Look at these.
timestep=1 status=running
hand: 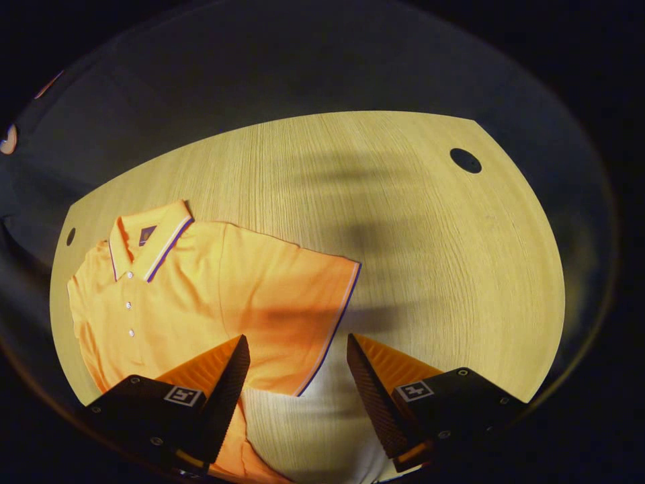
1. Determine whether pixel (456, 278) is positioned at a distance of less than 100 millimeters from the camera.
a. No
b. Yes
a. No
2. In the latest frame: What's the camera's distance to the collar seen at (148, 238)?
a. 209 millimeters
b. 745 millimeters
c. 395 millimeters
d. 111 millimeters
a. 209 millimeters
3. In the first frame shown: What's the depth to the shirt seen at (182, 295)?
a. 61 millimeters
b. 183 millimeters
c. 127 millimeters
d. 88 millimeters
b. 183 millimeters
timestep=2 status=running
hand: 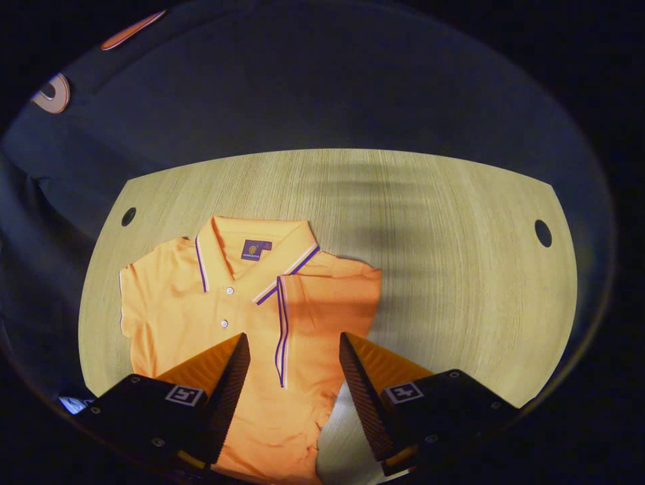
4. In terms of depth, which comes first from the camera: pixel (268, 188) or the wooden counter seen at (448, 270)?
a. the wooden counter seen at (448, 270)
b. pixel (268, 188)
a. the wooden counter seen at (448, 270)
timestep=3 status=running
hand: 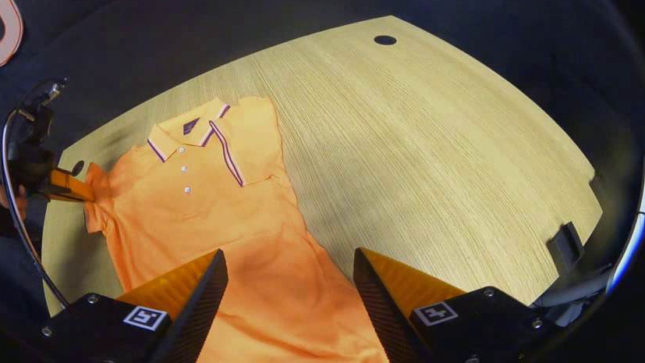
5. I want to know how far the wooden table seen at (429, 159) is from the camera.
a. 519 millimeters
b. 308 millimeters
b. 308 millimeters
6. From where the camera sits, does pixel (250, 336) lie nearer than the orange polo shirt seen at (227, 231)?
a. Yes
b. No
a. Yes
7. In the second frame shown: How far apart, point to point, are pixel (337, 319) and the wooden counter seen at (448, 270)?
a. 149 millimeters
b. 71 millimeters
a. 149 millimeters
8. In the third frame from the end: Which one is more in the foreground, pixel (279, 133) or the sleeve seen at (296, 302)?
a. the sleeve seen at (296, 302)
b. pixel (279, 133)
a. the sleeve seen at (296, 302)
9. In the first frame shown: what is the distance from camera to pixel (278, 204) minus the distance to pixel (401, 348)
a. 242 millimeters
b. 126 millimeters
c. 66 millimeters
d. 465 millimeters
c. 66 millimeters
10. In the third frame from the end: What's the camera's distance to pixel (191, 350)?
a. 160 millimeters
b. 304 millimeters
a. 160 millimeters
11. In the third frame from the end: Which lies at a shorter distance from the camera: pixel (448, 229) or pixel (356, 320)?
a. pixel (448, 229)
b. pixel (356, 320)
b. pixel (356, 320)
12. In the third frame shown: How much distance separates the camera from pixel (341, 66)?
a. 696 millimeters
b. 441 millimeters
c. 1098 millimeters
b. 441 millimeters
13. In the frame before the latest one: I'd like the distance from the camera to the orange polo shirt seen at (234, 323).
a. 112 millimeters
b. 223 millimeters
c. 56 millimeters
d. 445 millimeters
b. 223 millimeters
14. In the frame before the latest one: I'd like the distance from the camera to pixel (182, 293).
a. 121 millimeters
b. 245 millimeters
b. 245 millimeters
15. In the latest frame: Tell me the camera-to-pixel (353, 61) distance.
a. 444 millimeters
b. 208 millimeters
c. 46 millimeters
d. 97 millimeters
a. 444 millimeters
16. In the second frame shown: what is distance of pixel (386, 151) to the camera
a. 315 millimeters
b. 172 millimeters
a. 315 millimeters
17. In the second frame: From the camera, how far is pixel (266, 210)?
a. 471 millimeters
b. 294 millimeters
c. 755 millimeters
b. 294 millimeters
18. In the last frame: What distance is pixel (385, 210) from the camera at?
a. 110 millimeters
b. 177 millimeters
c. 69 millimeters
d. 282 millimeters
d. 282 millimeters
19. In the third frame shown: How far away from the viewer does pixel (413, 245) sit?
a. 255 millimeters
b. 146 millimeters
a. 255 millimeters
